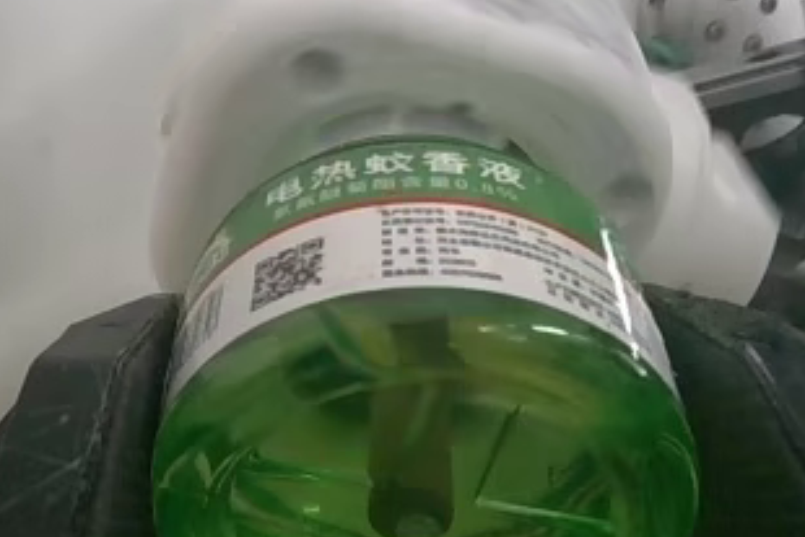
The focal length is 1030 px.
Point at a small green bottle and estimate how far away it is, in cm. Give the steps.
Location: (427, 452)
Endpoints: (167, 405), (679, 405)
Size in the image = 679 - 167 = 512 px
Physical size ~ 3.7 cm
Depth = focal length * physical size / size in the image = 1030 * 3.7 / 512 = 7.4 cm
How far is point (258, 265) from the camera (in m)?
0.078
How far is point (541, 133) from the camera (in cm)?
10.4
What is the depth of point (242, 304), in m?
0.076
